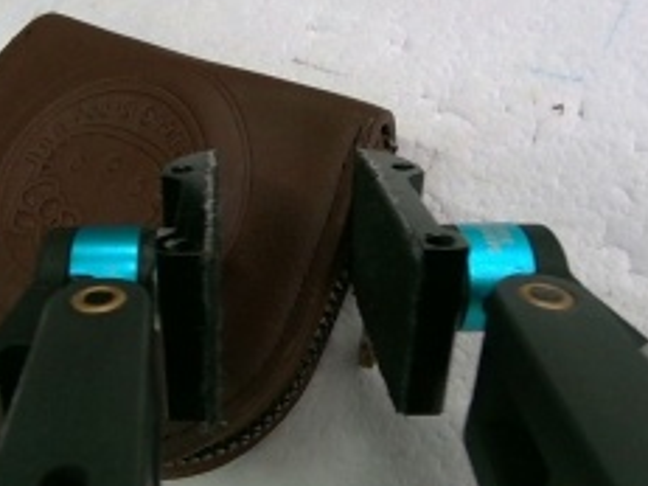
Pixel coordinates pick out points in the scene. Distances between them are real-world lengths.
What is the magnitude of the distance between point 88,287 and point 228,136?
0.051m

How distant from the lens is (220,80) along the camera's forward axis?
12.1 cm

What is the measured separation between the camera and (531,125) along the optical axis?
0.435 feet

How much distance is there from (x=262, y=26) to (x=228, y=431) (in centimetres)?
11.2

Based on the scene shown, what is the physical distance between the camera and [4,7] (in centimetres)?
19.4

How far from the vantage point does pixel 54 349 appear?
62 millimetres

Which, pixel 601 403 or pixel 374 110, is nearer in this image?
pixel 601 403

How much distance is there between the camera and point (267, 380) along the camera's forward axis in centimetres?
9.3

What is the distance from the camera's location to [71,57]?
134 millimetres

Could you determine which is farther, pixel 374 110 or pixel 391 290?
pixel 374 110

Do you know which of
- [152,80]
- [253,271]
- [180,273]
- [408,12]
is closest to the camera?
[180,273]

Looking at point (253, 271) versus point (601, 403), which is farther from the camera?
point (253, 271)

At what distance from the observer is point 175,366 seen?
8.4cm

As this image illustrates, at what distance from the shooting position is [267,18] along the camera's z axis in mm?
162

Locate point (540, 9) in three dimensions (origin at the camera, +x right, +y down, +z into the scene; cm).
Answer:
(4.8, -5.2, 14.4)

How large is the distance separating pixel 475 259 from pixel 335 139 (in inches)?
1.56

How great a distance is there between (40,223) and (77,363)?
65 mm

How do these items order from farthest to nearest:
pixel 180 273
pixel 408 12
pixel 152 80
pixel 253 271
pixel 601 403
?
pixel 408 12, pixel 152 80, pixel 253 271, pixel 180 273, pixel 601 403

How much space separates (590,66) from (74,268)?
4.41 inches

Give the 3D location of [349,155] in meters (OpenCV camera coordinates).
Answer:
(0.004, -0.015, 0.109)

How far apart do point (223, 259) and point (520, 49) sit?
0.274ft

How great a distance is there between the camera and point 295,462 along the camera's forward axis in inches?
4.49

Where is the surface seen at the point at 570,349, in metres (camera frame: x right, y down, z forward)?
(0.025, 0.011, 0.067)
